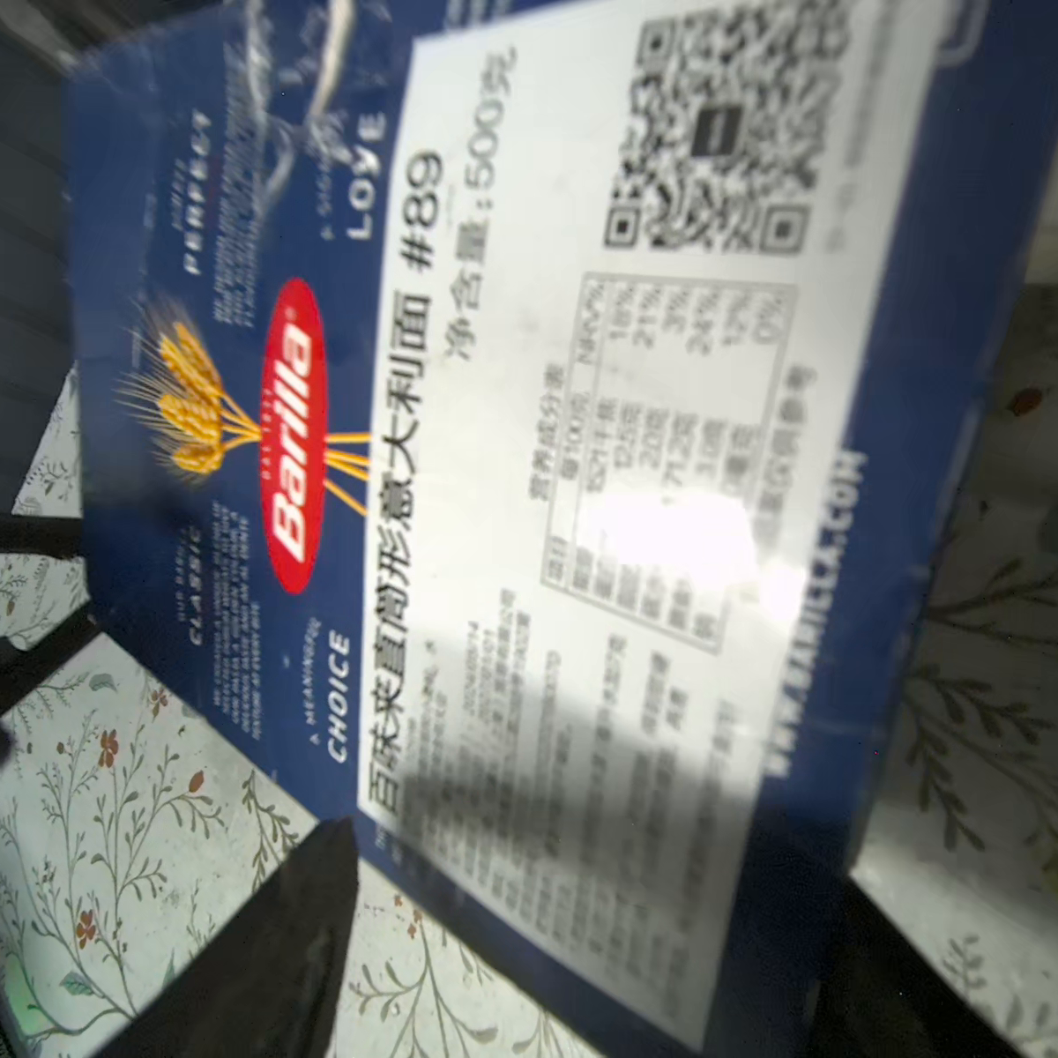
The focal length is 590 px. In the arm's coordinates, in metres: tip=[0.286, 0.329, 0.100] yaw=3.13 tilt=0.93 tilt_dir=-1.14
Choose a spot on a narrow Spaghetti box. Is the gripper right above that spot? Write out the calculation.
Narrow Spaghetti box: at (540, 299)
Going straight down, the gripper lands at: (553, 854)
Offset right in the picture ≈ 0.020 m, ignoring height (the point only appears left of the landing spot because of the viewpoint)
Offset up in the picture ≈ 0.064 m
Picture right, in the arm's axes = (cos(yaw), sin(yaw)) = (cos(3.13), sin(3.13)) = (-1.000, 0.012)
Picture up, in the arm's axes = (-sin(yaw), cos(yaw)) = (-0.012, -1.000)
Move = offset right · picture right + offset up · picture up = 0.020 · (-1.000, 0.012) + 0.064 · (-0.012, -1.000) = (-0.021, -0.064) m
Goal = tip + move = (0.286, 0.329) + (-0.021, -0.064) = (0.265, 0.265) m
Distance to move = √((-0.021)² + (-0.064)²) = 0.067 m
Lined up (within 0.02 m)? 0.067 ≥ 0.02, so no
